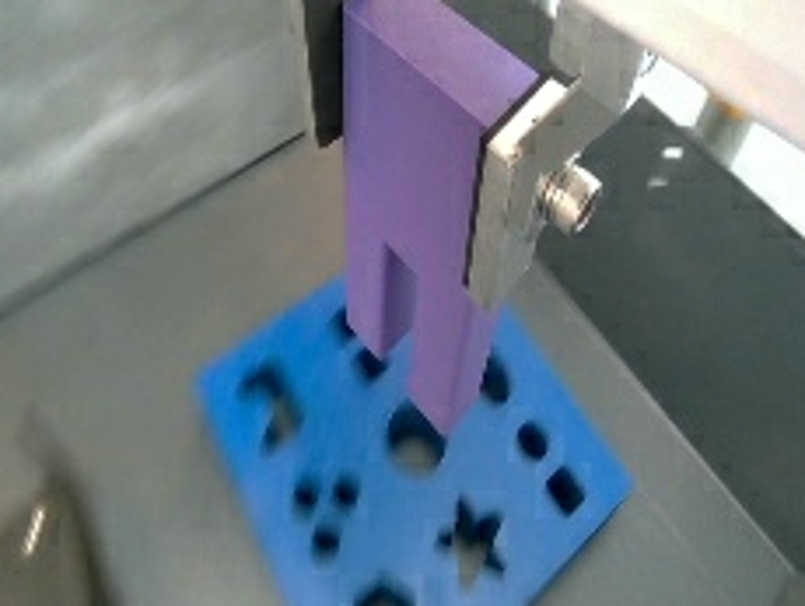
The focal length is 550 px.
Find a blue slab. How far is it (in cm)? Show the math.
Position in the image: (316, 436)
Opposite edges: (273, 575), (552, 376)
Size in pixels = sqrt((552 - 273)**2 + (575 - 376)**2) = 343 px
Real size ~ 22.5 cm
Depth = focal length * real size / size in pixels = 550 * 22.5 / 343 = 36.1 cm
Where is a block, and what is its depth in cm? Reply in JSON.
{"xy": [425, 85], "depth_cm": 12.3}
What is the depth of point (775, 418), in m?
0.388
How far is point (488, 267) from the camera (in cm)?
12.5
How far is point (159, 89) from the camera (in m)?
0.527
